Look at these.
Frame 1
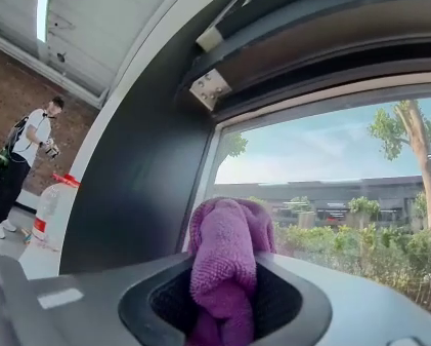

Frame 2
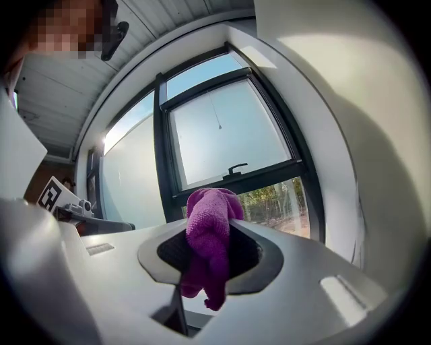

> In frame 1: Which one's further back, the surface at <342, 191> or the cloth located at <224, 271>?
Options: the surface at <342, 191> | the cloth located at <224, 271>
the surface at <342, 191>
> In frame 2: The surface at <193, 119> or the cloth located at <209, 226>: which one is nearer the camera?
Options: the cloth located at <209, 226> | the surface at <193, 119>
the cloth located at <209, 226>
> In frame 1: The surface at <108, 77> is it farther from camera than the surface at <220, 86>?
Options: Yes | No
Yes
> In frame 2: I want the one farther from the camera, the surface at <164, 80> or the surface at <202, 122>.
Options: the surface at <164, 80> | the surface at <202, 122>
the surface at <164, 80>
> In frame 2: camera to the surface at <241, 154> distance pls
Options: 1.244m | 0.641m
0.641m
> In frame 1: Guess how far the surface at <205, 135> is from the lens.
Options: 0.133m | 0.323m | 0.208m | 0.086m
0.208m
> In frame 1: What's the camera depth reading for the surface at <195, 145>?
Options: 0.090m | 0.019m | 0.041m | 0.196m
0.196m
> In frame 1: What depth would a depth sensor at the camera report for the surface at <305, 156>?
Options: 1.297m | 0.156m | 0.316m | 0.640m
0.156m
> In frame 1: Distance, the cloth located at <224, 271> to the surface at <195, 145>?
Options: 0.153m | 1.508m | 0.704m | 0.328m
0.153m
